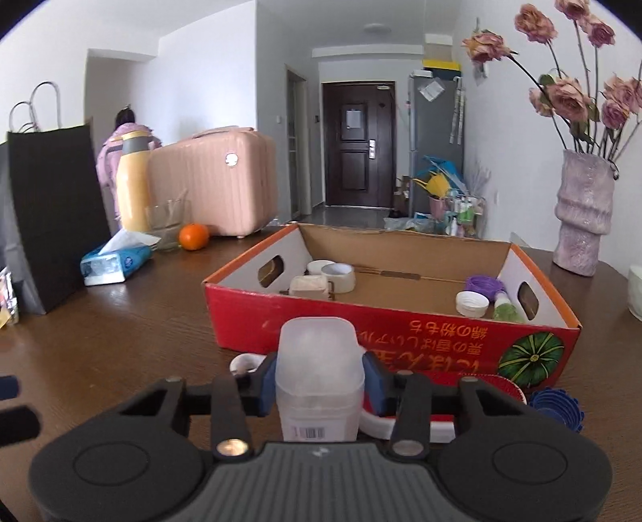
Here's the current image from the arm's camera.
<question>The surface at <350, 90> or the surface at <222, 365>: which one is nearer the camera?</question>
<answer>The surface at <222, 365>, it seems.</answer>
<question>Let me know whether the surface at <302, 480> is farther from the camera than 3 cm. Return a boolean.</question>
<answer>True</answer>
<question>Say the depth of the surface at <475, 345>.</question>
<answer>Somewhere near 19.7 cm.</answer>
